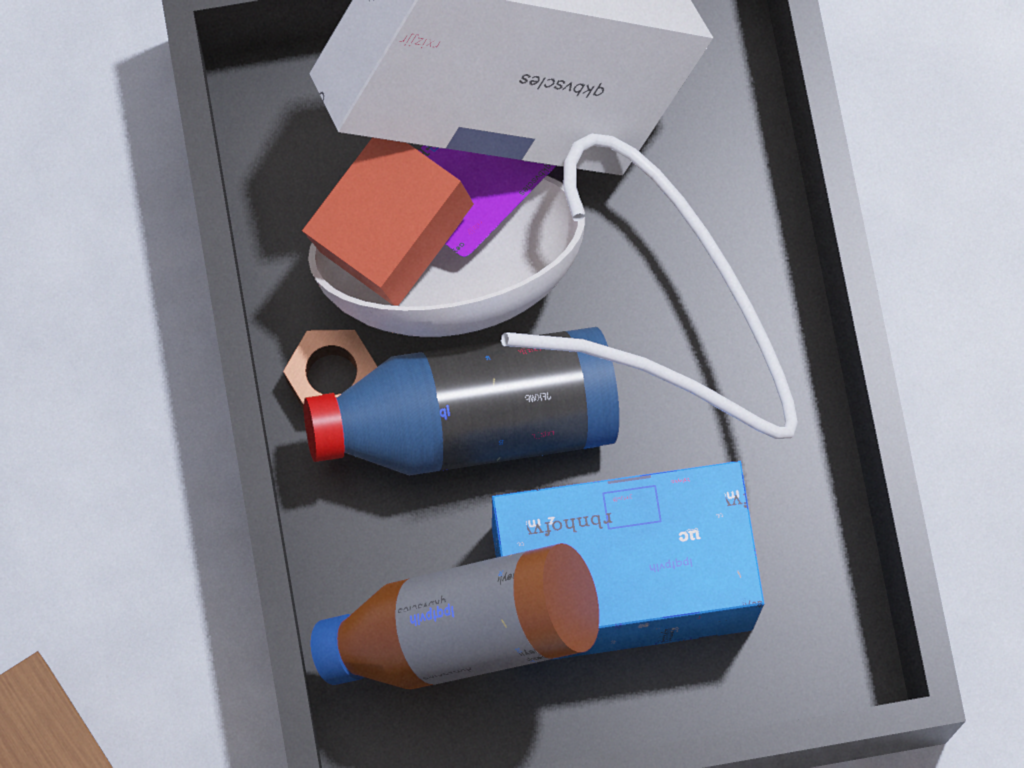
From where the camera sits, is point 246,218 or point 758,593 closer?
point 758,593

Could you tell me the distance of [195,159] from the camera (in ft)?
5.77

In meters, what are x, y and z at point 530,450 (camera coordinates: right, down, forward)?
(0.009, 0.031, 1.762)

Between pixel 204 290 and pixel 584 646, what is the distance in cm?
28.3

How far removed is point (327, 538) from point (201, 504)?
6.2 cm

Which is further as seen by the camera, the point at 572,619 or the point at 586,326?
the point at 586,326

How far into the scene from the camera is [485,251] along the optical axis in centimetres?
181.5

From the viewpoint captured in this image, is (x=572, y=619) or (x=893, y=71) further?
(x=893, y=71)

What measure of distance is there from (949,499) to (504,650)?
257 millimetres

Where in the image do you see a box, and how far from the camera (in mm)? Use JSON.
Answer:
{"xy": [649, 550], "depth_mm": 1718}

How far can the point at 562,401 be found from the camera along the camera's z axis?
1.75 meters

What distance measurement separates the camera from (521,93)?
173.6 centimetres

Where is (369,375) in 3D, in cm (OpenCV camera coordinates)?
(-6.5, -0.4, 175.8)

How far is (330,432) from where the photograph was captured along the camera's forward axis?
1.74m

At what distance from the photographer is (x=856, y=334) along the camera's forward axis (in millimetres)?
1743

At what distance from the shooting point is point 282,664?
1.71 meters

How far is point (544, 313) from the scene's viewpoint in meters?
1.82

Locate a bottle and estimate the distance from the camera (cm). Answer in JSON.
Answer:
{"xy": [470, 407], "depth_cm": 174.3}

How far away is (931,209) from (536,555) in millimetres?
301
